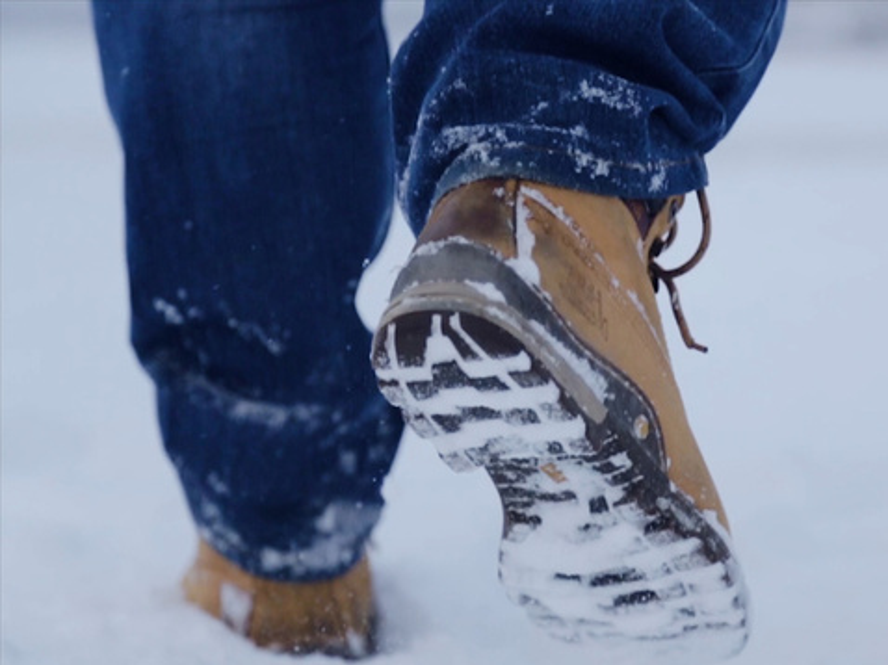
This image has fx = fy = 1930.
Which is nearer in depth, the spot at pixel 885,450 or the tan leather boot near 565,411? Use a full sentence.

In the comparison between the spot at pixel 885,450 and the tan leather boot near 565,411, the closer to the camera is the tan leather boot near 565,411.

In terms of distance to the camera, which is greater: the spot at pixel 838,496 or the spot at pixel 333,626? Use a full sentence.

Of the two, the spot at pixel 838,496 and the spot at pixel 333,626, the farther is the spot at pixel 838,496.

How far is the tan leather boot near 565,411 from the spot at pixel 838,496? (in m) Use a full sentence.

In the real scene, the tan leather boot near 565,411 and the spot at pixel 838,496 are separated by 0.450 m, point to point.

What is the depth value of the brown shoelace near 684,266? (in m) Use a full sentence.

Relative to the camera, the brown shoelace near 684,266 sits at a depth of 1.084 m.

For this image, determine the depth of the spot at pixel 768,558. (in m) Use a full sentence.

Along the camera's viewing axis, the spot at pixel 768,558 is 1.211 m out.

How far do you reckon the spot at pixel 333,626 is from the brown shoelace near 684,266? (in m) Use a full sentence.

The spot at pixel 333,626 and the brown shoelace near 684,266 sit about 0.289 m from each other.

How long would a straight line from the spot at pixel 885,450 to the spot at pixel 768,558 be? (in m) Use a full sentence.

The vector from the spot at pixel 885,450 to the spot at pixel 768,558 has a length of 0.195 m.

